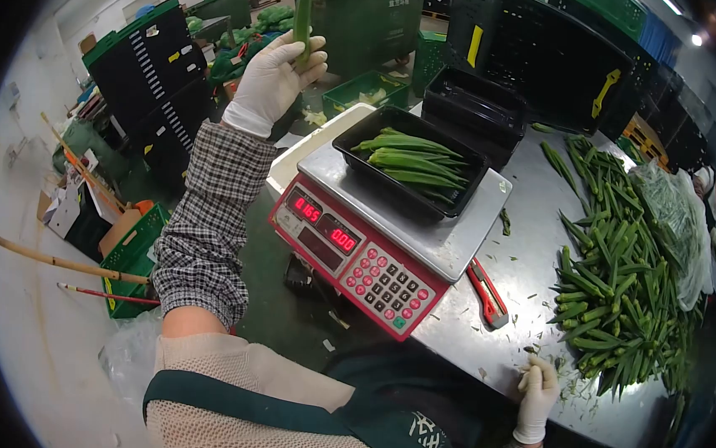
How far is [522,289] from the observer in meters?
0.385

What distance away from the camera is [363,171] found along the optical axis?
381mm

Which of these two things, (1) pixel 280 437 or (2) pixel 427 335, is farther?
(2) pixel 427 335

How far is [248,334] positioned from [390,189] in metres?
1.142

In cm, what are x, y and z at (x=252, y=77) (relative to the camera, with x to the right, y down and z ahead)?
(-10.7, -14.7, 21.1)

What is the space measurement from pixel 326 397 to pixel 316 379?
3.1cm

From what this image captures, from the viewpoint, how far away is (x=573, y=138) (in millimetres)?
619

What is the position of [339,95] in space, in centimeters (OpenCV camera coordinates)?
(-17.0, -111.2, 202.6)

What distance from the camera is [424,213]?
0.348 metres

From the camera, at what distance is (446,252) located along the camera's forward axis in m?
0.315

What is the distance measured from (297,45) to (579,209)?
0.698 meters

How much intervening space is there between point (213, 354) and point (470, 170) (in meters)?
0.420

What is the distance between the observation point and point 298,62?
25.5 cm

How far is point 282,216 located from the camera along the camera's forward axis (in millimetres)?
419

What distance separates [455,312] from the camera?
0.373 meters

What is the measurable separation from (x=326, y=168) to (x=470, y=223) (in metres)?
0.230

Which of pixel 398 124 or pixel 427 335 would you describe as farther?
pixel 398 124

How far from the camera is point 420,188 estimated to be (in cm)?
34.6

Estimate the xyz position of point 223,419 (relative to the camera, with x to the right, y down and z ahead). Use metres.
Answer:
(-0.098, 0.139, 0.124)

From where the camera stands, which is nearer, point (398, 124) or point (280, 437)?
point (280, 437)

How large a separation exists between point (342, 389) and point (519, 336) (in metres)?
0.305
